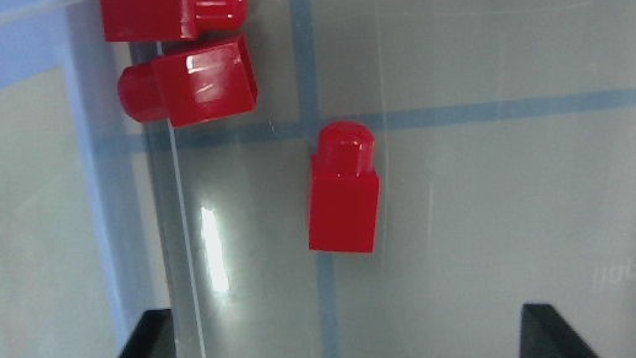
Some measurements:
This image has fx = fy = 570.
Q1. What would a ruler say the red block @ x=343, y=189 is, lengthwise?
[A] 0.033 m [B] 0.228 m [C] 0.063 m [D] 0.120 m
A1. C

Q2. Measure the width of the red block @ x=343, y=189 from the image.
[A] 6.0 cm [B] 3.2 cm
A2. B

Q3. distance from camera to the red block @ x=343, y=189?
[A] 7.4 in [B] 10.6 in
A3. B

